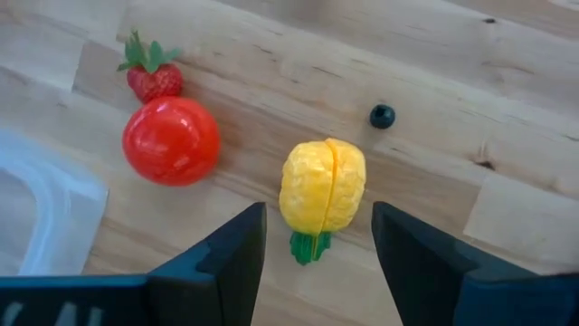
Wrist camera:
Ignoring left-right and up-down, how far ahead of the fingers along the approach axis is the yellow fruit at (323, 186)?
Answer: Approx. 4.7 centimetres.
